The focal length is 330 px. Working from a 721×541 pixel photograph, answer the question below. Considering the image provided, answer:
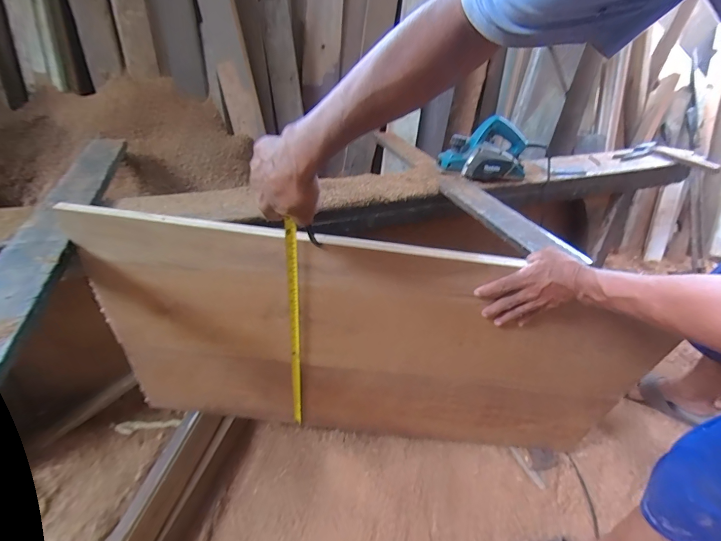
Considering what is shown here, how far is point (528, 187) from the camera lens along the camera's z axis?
101.7cm

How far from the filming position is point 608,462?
935 millimetres

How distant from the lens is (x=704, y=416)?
882 millimetres

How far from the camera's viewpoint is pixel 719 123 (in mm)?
1613

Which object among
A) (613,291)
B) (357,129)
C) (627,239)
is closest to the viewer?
(357,129)

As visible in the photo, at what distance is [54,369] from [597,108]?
2312 millimetres

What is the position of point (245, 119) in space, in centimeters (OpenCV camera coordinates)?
(-44.6, -58.8, 129.6)

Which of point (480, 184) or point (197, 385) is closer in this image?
point (197, 385)

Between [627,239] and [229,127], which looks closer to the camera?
[229,127]

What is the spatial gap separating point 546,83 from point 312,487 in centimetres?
173.2

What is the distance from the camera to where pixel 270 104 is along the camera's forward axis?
134.7 centimetres

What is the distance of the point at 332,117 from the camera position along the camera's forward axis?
1.126 feet

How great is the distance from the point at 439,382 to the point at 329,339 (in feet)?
0.934

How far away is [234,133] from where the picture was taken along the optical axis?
4.252 feet

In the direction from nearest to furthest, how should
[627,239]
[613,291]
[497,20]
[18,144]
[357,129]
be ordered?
[497,20]
[357,129]
[613,291]
[18,144]
[627,239]

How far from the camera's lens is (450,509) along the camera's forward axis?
0.862 metres

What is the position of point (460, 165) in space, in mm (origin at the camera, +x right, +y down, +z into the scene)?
(286, -301, 951)

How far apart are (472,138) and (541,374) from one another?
64.5 cm

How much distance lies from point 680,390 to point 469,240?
2.265 feet

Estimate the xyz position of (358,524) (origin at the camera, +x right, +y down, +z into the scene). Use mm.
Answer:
(-6, 642, 841)

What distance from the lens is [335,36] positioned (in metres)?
1.378

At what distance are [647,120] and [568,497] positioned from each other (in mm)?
1776

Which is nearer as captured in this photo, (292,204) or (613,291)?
(292,204)
